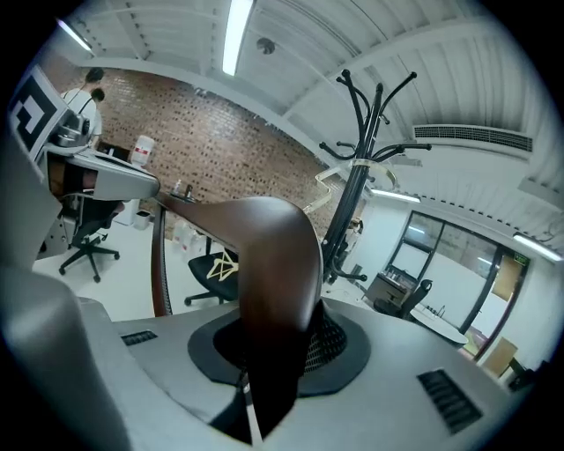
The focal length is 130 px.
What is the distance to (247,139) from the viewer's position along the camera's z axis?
2691 millimetres

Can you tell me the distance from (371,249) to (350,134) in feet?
13.34

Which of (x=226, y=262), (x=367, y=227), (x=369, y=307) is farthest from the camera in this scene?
(x=367, y=227)

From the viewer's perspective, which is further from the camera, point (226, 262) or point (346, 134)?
point (346, 134)

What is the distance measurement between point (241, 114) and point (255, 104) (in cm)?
42.0

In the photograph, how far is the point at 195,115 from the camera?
6.939 feet

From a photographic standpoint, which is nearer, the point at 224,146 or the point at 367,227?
the point at 224,146

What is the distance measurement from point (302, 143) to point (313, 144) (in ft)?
1.17

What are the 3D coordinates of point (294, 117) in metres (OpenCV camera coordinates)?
(0.514, -2.807, 2.863)

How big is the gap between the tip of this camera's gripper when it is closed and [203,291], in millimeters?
2086

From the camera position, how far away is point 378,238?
4345 millimetres

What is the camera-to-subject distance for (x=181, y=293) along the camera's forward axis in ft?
4.85

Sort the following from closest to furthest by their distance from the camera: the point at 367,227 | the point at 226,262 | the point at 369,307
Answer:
the point at 226,262, the point at 369,307, the point at 367,227

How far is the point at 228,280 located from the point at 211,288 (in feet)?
0.60

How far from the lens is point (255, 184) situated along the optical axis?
3071 millimetres

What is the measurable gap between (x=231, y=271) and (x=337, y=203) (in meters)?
4.17

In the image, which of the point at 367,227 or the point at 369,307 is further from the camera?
the point at 367,227

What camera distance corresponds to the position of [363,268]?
448.7cm

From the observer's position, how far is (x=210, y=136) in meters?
2.39

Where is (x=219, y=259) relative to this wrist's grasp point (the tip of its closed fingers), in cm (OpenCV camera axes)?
(-60.4, 30.6, 131.6)

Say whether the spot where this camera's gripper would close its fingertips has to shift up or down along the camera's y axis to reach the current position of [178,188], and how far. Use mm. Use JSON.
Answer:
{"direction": "up", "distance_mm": 868}

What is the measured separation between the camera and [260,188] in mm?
3159

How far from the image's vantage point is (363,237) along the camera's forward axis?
4826 millimetres

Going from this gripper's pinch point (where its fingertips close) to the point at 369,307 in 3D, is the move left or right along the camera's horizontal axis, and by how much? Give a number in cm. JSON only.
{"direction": "right", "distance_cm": 272.4}

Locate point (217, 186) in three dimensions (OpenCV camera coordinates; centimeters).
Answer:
(-126.2, -90.3, 276.6)

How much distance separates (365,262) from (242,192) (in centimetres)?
495.1

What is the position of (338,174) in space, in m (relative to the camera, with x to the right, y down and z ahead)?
(2.109, -1.727, 4.019)
